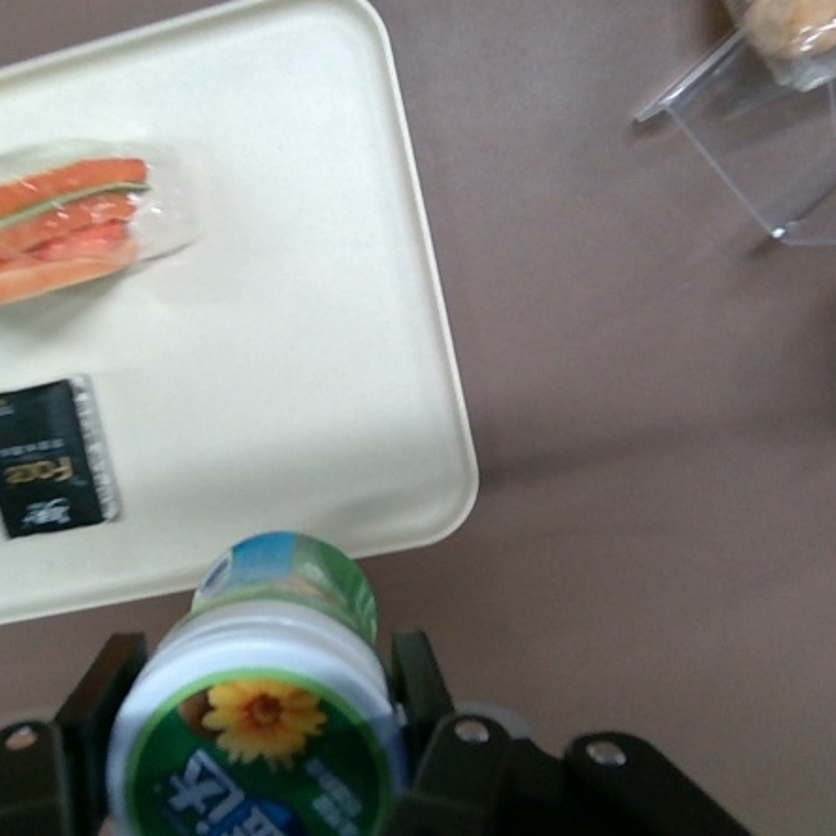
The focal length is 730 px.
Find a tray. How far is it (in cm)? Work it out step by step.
Location: (270, 366)
Endpoints: (17, 64), (129, 600)
Size in pixels = √((129 − 17)² + (600 − 64)²) = 548 px
Actual size ≈ 27.3 cm
Depth = focal length × actual size / size in pixels = 730 × 27.3 / 548 = 36.4 cm
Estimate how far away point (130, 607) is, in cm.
38.9
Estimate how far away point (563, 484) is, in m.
0.36
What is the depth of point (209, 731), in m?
0.12
